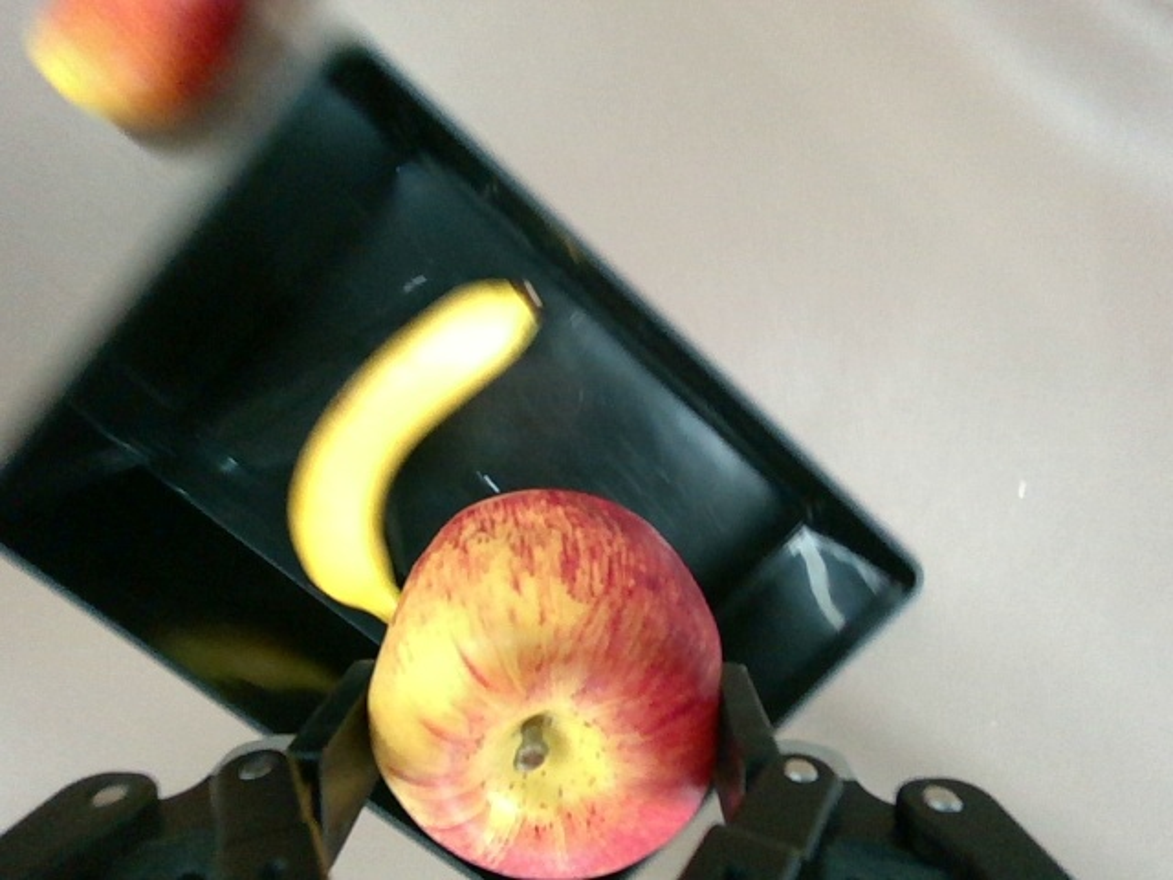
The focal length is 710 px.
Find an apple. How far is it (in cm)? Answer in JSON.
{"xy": [547, 679], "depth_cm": 12.5}
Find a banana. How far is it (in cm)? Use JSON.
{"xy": [479, 329], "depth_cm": 32.8}
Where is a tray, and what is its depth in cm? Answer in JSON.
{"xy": [143, 490], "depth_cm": 35.7}
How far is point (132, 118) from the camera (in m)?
0.306
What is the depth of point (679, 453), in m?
0.388
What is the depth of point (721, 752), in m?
0.139
